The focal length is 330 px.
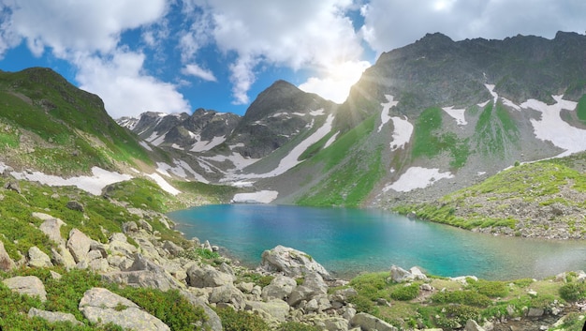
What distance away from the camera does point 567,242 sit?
160ft

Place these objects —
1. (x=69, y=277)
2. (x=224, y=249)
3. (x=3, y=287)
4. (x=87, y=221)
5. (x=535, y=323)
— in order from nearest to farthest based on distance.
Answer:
(x=3, y=287) < (x=69, y=277) < (x=535, y=323) < (x=87, y=221) < (x=224, y=249)

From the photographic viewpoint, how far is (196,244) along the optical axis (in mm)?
46312

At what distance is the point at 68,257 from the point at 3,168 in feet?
242

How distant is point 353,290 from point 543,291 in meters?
14.0

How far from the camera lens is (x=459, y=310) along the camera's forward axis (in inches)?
867

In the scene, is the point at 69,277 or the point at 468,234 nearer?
the point at 69,277

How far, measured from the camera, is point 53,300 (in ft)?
40.6

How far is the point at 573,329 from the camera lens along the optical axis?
16719 millimetres

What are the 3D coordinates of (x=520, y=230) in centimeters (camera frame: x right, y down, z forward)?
(3854, 1097, 5597)

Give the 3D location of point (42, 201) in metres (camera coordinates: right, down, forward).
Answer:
(-21.90, 3.11, 28.83)

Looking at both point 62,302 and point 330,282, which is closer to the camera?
point 62,302

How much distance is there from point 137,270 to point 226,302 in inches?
209

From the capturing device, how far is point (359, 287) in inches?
1078

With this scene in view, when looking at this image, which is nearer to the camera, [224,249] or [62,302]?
[62,302]

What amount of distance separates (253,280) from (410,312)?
45.6ft

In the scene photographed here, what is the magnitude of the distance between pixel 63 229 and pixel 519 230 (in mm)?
64150

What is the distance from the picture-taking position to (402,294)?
25.0 metres

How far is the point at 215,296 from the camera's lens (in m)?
19.5

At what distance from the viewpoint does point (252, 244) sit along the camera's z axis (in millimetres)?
51812

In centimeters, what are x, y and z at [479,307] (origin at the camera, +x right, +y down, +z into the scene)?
(1305, 988, 2303)

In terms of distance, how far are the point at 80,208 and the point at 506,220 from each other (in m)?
66.3

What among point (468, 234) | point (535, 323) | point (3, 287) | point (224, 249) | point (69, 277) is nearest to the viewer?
point (3, 287)
